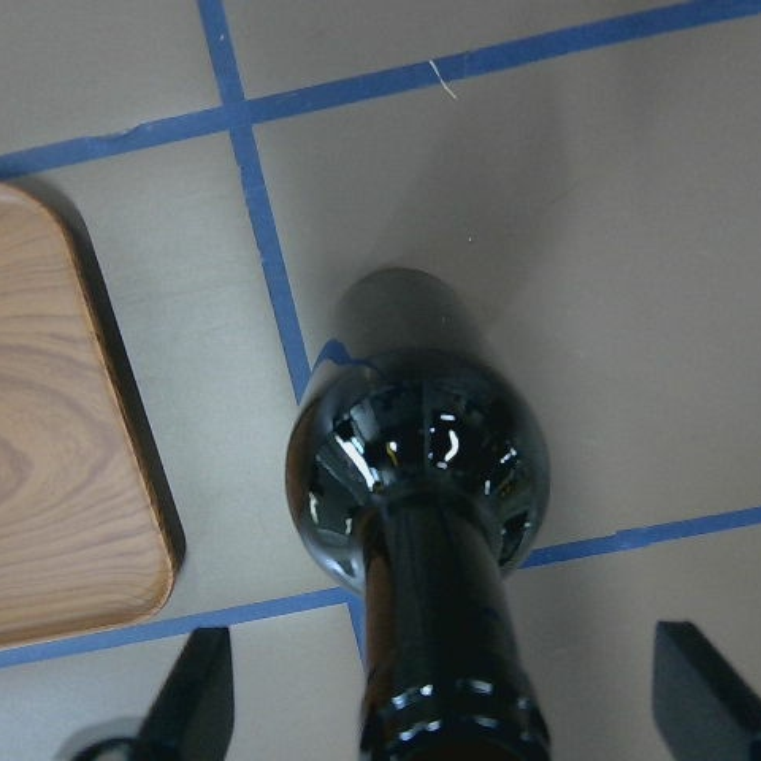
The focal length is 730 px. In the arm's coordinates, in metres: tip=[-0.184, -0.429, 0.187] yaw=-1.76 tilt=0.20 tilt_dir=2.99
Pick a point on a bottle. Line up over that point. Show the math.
Bottle: pixel (417, 476)
Where the gripper would land: (404, 381)
Error right in the image ≈ -0.004 m
Error up in the image ≈ 0.030 m, ignoring height (the point only appears below the landing spot because of the viewpoint)
Image right, in the arm's axes = (cos(yaw), sin(yaw)) = (cos(-1.76), sin(-1.76)) = (-0.188, -0.982)
Image up, in the arm's axes = (-sin(yaw), cos(yaw)) = (0.982, -0.188)
Move = error right * image right + error up * image up = -0.004 * (-0.188, -0.982) + 0.030 * (0.982, -0.188) = (0.030, -0.002) m
Target = tip + move = (-0.184, -0.429) + (0.030, -0.002) = (-0.154, -0.431) m
Length of the move = sqrt(0.030^2 + (-0.002)^2) = 0.030 m
Lined up to begin with (within 0.02 m)? 0.030 >= 0.02, so no
